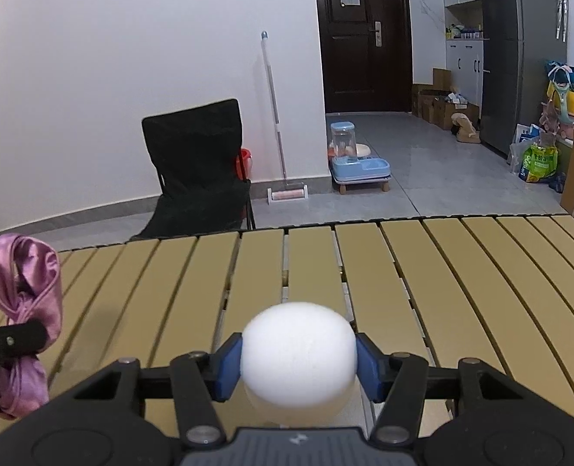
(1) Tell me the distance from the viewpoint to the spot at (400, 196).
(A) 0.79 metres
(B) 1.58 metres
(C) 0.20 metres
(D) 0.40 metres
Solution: (B)
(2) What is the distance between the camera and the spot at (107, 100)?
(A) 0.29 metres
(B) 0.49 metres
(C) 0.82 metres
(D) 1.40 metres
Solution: (D)
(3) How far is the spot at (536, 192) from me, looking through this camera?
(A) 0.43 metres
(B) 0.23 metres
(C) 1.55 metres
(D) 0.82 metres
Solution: (C)
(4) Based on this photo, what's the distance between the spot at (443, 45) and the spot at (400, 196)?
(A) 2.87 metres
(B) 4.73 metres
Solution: (A)
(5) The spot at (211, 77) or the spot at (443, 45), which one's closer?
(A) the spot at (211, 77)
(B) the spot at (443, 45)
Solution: (A)
